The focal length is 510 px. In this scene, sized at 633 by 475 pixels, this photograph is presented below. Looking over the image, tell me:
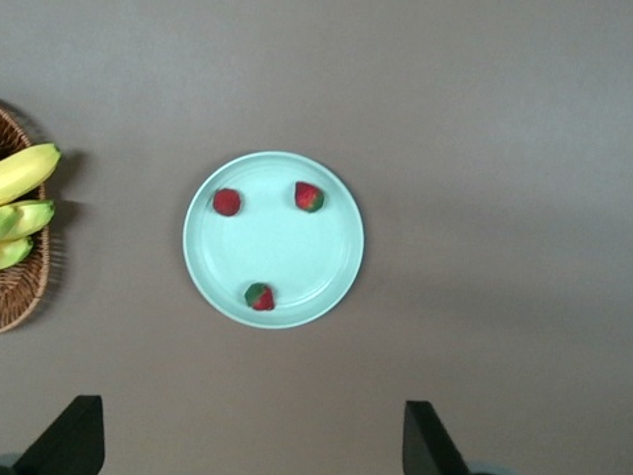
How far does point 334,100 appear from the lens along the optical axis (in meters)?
0.56

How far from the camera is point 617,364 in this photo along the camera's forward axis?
62.9 centimetres

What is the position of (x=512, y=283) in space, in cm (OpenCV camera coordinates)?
(22.6, 5.3, 60.4)

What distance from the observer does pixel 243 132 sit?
561 mm

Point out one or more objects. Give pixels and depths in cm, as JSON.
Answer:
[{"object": "berries", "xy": [228, 199], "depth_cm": 55.1}]

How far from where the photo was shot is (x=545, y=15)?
21.53 inches

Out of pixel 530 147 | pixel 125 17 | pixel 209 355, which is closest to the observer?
pixel 125 17

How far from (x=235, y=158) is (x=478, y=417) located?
0.43 m

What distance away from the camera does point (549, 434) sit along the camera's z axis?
644 millimetres

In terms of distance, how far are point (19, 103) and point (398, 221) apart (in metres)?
0.45

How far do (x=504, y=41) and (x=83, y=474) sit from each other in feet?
1.84

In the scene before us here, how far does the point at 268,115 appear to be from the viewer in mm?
558

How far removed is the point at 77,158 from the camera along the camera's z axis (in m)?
0.56

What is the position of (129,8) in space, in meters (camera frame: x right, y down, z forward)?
(-0.199, -0.244, 0.531)

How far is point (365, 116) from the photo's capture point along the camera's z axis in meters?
0.56

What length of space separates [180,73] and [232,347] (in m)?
0.32

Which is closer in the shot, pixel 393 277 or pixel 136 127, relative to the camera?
pixel 136 127

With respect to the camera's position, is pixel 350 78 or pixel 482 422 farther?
pixel 482 422
